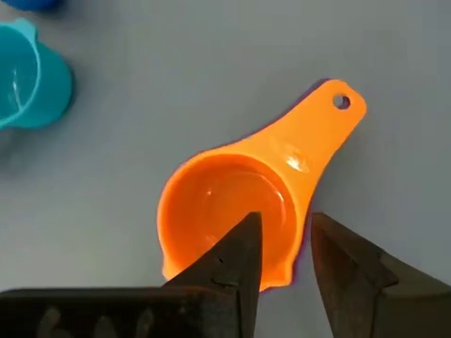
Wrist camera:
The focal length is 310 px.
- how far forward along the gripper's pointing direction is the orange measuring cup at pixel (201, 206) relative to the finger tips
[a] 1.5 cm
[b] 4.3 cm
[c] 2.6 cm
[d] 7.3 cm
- d
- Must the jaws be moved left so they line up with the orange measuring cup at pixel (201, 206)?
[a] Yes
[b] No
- a
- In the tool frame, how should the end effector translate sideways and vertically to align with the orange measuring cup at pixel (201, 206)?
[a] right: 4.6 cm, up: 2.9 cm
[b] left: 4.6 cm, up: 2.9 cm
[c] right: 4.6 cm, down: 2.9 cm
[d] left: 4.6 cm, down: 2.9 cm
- d
